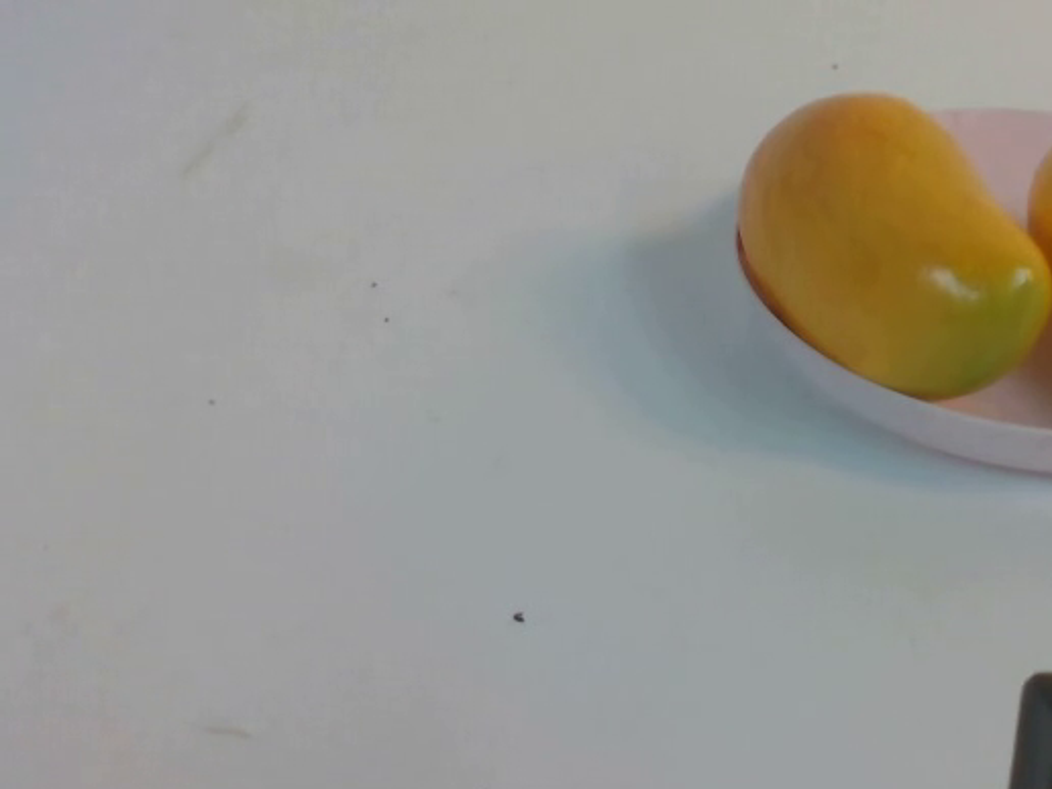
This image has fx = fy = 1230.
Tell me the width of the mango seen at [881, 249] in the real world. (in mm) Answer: 59
